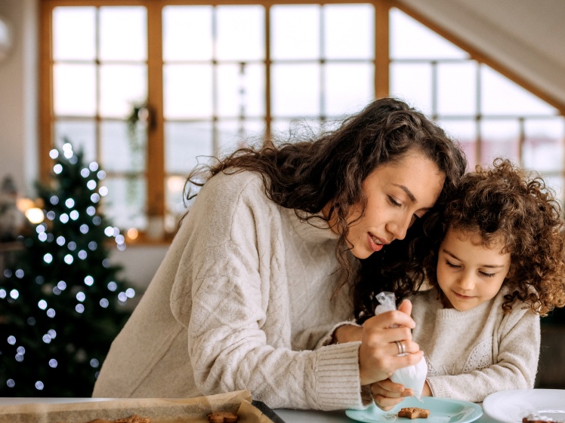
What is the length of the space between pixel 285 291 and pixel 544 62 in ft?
14.7

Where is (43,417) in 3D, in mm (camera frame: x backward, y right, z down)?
(-1213, -354, 306)

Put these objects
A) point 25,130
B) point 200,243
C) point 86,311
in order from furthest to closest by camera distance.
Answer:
point 25,130, point 86,311, point 200,243

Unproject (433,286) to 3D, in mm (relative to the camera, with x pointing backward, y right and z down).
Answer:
(-1760, 331, 164)

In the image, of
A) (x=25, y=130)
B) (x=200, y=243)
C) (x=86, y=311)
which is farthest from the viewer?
(x=25, y=130)

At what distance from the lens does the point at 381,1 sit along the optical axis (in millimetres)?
5790

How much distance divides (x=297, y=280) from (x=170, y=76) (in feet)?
14.8

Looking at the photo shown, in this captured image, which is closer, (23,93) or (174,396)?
(174,396)

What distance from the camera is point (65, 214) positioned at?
4356 millimetres

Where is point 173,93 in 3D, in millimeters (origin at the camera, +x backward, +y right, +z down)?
(-5953, -788, -853)

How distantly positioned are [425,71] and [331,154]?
4452 millimetres

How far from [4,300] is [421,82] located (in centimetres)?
324

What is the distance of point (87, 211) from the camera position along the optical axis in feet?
14.5

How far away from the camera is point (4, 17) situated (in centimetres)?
571

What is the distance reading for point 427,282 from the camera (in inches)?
69.4

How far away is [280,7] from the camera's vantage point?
588cm

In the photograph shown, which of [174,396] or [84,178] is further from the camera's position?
[84,178]

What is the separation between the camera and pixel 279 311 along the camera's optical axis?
5.11ft

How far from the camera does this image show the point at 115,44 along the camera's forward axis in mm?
5932

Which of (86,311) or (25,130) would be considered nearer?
(86,311)

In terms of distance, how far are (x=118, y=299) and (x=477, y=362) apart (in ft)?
10.2

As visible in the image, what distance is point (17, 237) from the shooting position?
459 cm

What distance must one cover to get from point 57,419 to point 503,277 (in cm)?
92
